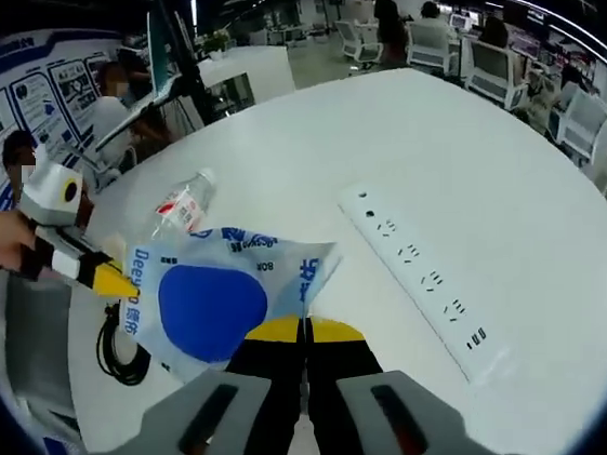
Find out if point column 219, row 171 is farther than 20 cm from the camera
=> Yes
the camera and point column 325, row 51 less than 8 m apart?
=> Yes
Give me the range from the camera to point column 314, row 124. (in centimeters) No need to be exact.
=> 45
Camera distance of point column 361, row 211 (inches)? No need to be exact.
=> 11
